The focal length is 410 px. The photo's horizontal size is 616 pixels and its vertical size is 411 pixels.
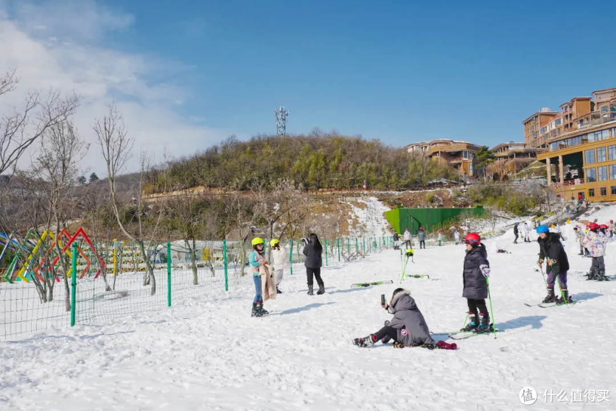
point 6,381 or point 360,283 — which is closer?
point 6,381

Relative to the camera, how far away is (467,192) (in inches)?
1860

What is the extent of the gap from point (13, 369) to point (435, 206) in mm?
44541

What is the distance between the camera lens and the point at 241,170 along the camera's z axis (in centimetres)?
5038

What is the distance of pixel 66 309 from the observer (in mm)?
10234

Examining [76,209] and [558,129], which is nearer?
[76,209]

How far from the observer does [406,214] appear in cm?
3978

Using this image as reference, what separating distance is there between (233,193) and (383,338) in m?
32.7

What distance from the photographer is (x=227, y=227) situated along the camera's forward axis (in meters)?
35.3

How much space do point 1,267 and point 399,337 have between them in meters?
17.6

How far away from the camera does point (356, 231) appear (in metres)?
40.1

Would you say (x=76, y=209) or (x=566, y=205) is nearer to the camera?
(x=76, y=209)

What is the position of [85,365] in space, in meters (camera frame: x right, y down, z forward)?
(-2.60, 1.87, 4.79)

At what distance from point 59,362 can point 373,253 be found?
2376 centimetres

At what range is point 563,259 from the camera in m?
8.00

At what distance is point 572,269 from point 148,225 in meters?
27.4

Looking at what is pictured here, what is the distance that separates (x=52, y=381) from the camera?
4.23 metres

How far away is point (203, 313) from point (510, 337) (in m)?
5.51

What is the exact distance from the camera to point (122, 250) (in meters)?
18.4

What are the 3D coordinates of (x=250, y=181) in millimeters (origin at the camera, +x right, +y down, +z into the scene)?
(-6896, -2820, 48719)

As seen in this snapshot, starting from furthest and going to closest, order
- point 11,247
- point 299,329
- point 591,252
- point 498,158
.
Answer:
point 498,158, point 11,247, point 591,252, point 299,329

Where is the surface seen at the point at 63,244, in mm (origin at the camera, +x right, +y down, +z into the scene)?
(-8933, 1425, 14914)

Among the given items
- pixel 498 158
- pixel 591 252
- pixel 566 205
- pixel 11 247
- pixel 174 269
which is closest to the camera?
pixel 591 252
